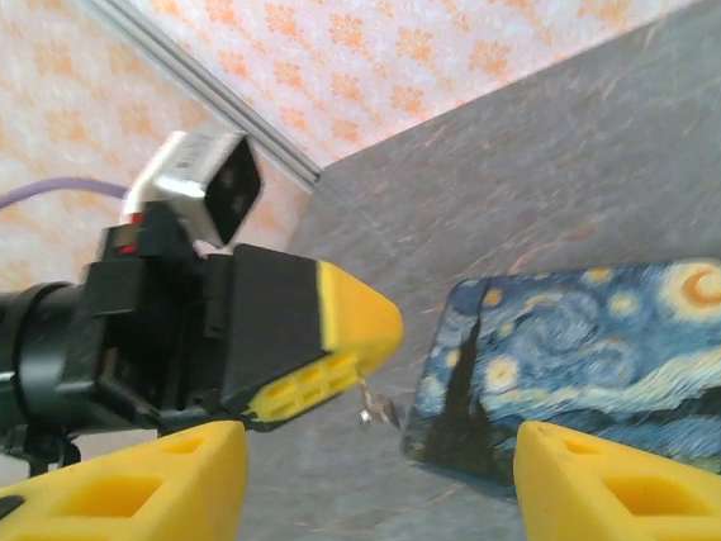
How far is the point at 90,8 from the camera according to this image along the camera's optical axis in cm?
72.5

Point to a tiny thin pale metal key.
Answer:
(373, 402)

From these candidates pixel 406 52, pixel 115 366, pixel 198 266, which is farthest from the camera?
pixel 406 52

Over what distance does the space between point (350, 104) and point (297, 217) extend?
25.1cm

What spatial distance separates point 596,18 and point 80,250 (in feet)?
2.298

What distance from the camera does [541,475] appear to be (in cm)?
8.0

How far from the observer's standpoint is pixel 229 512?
0.288 feet

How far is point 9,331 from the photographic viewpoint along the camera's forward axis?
171mm

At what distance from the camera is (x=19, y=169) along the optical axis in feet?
2.154

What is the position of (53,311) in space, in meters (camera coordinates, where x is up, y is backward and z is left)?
(-0.014, -0.176, 0.107)

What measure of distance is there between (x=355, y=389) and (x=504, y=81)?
0.411m

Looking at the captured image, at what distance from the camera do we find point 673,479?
0.224 feet

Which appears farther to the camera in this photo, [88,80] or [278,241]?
[278,241]

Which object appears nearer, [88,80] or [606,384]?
[606,384]

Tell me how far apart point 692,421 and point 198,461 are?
20.8cm

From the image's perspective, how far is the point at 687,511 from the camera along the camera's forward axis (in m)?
0.065

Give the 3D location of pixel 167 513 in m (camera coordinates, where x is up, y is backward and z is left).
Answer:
(-0.031, -0.064, 0.025)

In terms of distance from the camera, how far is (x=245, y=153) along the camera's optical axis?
225mm
